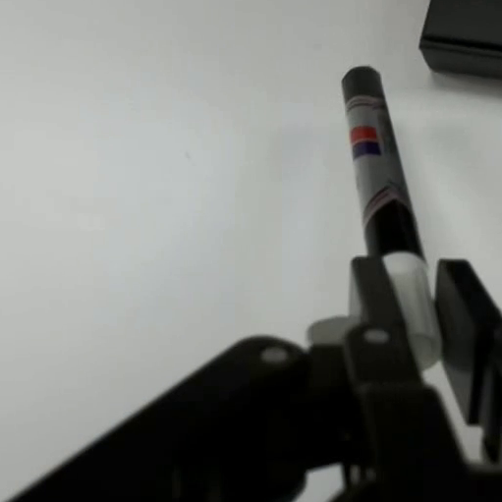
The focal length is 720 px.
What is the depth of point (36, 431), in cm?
35.8
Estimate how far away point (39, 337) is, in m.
0.36
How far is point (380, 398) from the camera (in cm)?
10.2
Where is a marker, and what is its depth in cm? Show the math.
Pixel: (393, 239)
Edges: (362, 224), (412, 213)
Span in pixels = √((412 − 362)² + (224 − 213)²) = 51 px
Real span ≈ 1.5 cm
Depth = focal length × real span ÷ span in pixels = 720 × 1.5 ÷ 51 = 21.2 cm
